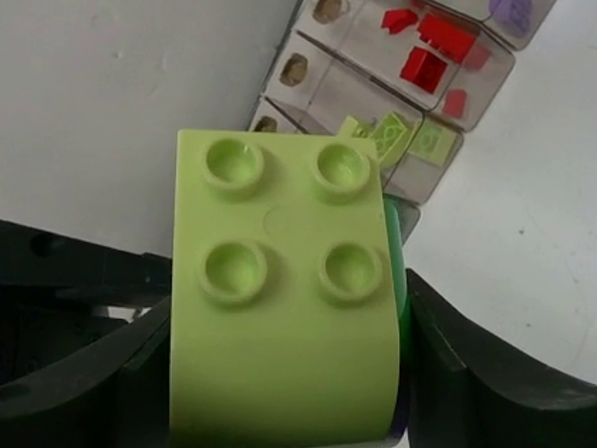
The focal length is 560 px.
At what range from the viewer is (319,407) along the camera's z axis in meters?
0.101

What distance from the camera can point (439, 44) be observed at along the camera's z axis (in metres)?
0.491

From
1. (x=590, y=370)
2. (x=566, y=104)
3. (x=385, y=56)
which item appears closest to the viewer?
(x=590, y=370)

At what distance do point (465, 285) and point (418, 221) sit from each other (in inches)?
3.02

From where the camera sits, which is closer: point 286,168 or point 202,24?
point 286,168

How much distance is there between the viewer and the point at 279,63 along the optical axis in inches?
24.60

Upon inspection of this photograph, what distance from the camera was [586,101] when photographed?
1.332 feet

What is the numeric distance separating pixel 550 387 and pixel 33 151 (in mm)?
730

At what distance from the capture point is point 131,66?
72.0 cm

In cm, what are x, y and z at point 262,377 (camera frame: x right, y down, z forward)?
(-0.6, 2.7, 9.9)

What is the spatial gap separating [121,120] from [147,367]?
2.314ft

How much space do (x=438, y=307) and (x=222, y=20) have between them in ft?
2.382

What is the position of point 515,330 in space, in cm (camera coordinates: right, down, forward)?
(16.4, 8.1, 41.8)

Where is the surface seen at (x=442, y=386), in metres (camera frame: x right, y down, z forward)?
(0.022, 0.024, 0.084)

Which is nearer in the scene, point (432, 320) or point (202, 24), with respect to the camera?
point (432, 320)

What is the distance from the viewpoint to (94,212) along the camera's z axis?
78.1 cm

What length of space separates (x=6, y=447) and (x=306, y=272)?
0.061 metres

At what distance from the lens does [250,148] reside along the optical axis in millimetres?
113

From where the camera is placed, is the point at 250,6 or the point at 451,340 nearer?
the point at 451,340

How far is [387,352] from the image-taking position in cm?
10.3

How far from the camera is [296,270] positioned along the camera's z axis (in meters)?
0.105

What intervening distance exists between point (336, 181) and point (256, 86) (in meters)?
0.751

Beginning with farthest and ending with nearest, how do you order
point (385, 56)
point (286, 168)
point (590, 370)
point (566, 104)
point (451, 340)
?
point (385, 56)
point (566, 104)
point (590, 370)
point (286, 168)
point (451, 340)
